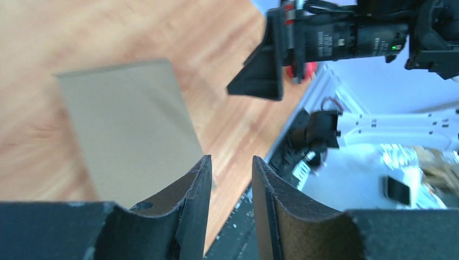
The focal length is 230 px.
What's the distance between the gripper's fingertips and the cardboard at column 132, row 125? Roughly is fine. Don't use digits.
Thirty-six centimetres

